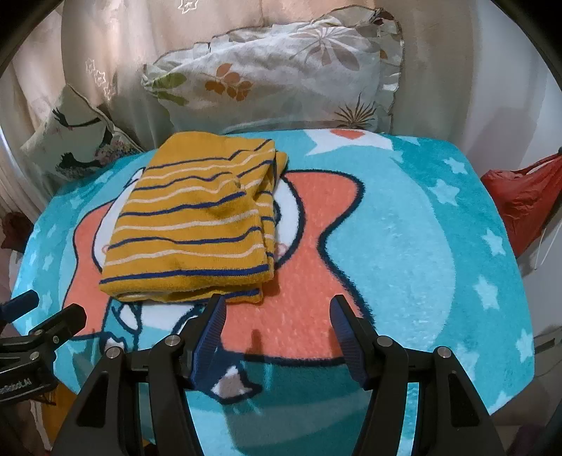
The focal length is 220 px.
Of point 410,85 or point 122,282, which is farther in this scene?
point 410,85

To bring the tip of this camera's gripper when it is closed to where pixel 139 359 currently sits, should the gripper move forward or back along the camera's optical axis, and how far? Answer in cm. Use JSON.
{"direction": "back", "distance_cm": 6.5}

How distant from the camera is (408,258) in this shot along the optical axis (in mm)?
201

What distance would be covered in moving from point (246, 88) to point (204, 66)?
8.7 centimetres

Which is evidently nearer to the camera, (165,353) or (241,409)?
(165,353)

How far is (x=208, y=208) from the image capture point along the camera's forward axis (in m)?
0.21

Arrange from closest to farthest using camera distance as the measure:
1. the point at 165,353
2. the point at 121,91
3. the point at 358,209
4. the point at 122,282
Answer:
the point at 165,353
the point at 122,282
the point at 358,209
the point at 121,91

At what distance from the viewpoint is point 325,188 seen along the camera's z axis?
10.64 inches

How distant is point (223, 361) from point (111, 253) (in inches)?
7.00

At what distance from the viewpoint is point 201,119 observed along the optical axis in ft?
1.16

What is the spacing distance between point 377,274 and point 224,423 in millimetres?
204

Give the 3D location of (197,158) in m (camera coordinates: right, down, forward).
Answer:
(-0.109, -0.112, 0.263)

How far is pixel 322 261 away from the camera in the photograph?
0.21 m

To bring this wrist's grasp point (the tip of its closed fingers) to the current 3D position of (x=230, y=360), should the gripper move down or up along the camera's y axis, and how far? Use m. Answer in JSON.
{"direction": "down", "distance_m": 0.070}

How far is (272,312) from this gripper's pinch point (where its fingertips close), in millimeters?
70

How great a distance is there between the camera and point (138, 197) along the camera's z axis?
23.2 centimetres

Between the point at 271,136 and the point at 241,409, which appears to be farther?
the point at 271,136

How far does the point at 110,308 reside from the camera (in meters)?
0.20

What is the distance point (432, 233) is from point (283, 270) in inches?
7.29

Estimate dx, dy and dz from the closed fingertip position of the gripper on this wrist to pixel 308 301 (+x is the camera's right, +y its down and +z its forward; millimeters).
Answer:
(27, 20, 64)

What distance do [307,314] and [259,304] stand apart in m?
0.05

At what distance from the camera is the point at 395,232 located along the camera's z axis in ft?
0.72

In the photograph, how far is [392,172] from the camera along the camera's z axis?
0.28 m

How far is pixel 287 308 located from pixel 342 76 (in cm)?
35.3

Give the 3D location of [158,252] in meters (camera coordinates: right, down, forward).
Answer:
(-0.115, 0.011, 0.187)

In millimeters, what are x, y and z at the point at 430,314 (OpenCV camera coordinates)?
(148, 72, 164)

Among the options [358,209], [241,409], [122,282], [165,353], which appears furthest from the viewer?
[358,209]
